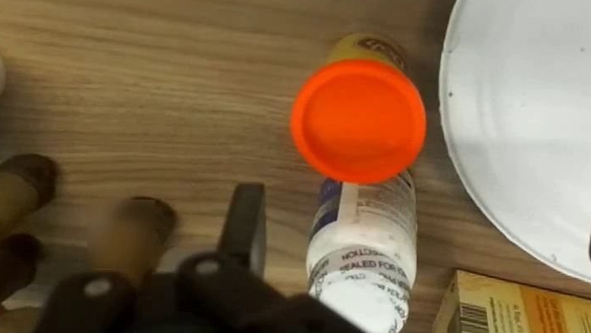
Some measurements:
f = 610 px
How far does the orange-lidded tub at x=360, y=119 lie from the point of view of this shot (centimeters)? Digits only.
23.1
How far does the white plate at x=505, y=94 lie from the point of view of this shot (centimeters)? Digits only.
26.5
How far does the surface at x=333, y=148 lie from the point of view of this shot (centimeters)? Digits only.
24.0
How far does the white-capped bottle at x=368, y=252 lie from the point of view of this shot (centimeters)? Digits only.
23.5
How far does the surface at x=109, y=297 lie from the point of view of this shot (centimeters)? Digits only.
10.7
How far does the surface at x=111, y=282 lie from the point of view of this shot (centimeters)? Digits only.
11.1
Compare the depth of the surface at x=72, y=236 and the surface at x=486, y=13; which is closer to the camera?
surface at x=486, y=13
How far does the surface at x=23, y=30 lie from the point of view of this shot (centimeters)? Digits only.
29.5
